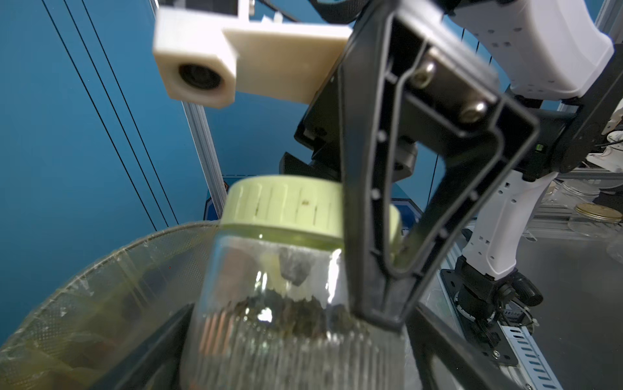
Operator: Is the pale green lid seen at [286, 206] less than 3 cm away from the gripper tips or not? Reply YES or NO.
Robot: NO
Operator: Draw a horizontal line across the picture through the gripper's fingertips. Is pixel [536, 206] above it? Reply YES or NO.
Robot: YES
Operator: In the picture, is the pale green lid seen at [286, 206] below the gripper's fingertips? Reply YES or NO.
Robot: NO
